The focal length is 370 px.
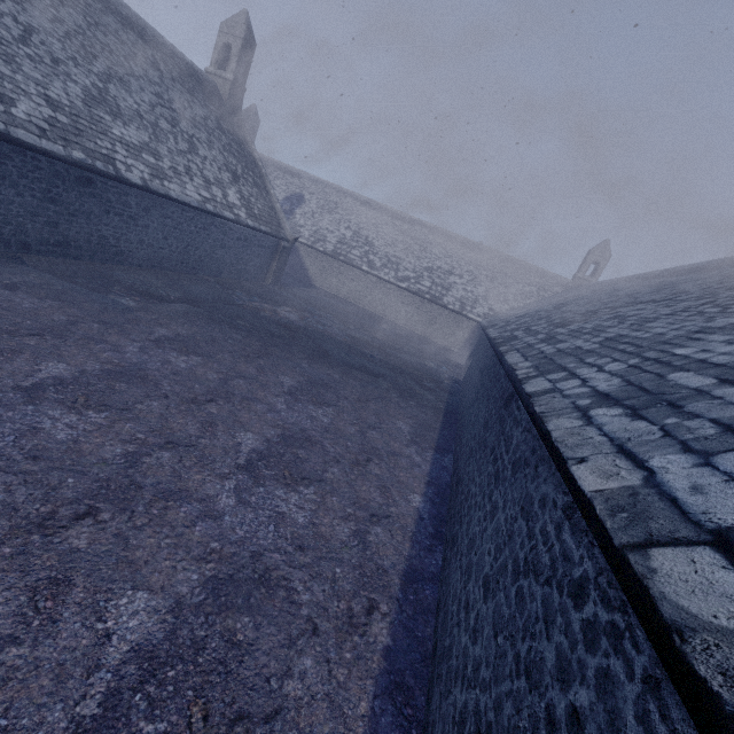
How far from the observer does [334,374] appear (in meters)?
11.7

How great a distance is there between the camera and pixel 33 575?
127 inches

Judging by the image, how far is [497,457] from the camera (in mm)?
5379

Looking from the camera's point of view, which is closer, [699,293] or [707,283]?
[699,293]

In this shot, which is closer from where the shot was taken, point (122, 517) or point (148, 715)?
point (148, 715)

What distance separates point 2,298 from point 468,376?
15141mm

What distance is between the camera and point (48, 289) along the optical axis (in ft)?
28.9

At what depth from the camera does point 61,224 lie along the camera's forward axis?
10859 millimetres

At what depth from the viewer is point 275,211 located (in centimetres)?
2211

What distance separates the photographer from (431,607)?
4691 millimetres

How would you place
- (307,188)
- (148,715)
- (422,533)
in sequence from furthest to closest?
(307,188)
(422,533)
(148,715)

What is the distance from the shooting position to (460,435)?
33.1ft

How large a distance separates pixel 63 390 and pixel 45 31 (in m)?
12.6

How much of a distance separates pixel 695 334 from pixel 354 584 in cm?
547

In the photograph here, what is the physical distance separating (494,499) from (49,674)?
14.3ft

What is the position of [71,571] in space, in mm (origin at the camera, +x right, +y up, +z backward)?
(-2717, -1884, -3377)

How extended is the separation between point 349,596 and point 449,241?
3367cm

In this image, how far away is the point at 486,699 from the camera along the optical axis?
102 inches

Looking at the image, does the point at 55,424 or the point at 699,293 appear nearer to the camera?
the point at 55,424

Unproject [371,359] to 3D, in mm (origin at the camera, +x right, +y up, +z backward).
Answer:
(169, 313, -15430)

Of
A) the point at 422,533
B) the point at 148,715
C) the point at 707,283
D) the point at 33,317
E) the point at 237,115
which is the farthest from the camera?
the point at 237,115

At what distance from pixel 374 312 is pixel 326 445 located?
2427cm

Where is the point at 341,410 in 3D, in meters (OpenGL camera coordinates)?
(-0.65, -1.09, -9.30)
